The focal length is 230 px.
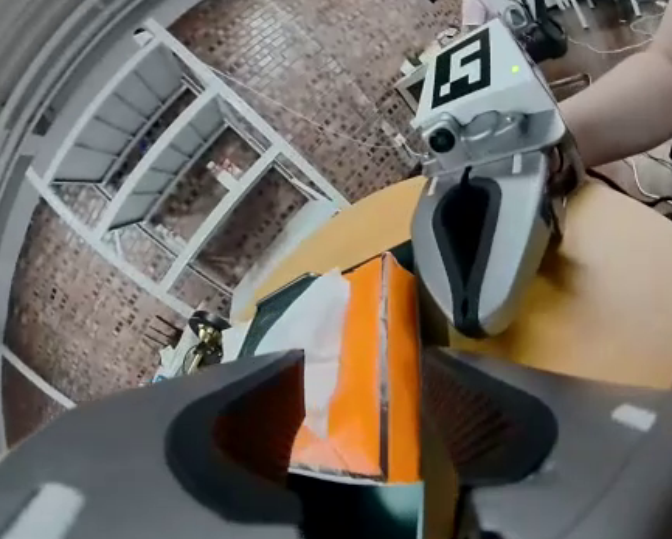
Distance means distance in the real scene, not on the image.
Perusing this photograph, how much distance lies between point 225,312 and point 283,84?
5.837 feet

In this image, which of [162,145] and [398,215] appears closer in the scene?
[398,215]

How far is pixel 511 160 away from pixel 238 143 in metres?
1.790

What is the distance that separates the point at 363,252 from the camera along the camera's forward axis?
1.265ft

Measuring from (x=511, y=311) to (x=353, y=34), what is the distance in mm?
2316

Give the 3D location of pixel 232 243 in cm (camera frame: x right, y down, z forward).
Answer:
(-77.6, -18.3, 168.0)

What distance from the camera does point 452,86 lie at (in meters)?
0.115

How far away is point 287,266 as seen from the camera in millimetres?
645

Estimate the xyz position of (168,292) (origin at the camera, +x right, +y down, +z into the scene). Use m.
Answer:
(-0.835, 0.134, 1.062)

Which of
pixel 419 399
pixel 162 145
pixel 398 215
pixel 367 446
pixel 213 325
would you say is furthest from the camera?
pixel 162 145

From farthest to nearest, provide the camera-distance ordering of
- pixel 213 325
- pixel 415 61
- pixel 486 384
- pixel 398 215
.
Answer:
pixel 415 61 → pixel 213 325 → pixel 398 215 → pixel 486 384

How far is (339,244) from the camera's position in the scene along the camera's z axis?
47.8 cm

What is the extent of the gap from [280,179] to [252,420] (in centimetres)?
178.2

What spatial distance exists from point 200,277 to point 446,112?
1805 millimetres

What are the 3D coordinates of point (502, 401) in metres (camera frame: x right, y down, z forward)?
(0.057, 0.049, 0.067)

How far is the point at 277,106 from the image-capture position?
1.442 m

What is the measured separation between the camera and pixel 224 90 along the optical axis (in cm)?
85.7

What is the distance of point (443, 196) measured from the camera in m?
0.140

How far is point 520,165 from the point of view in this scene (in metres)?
0.097

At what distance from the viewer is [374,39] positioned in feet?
4.668

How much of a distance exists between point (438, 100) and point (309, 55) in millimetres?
1966

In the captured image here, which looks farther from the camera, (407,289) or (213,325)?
(213,325)

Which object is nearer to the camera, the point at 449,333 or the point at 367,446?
the point at 367,446
